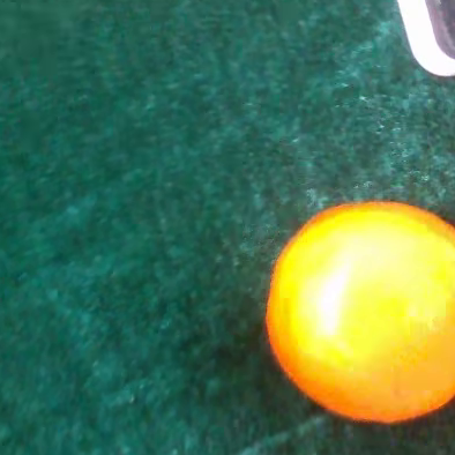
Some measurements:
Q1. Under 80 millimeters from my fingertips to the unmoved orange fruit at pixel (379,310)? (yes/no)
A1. no

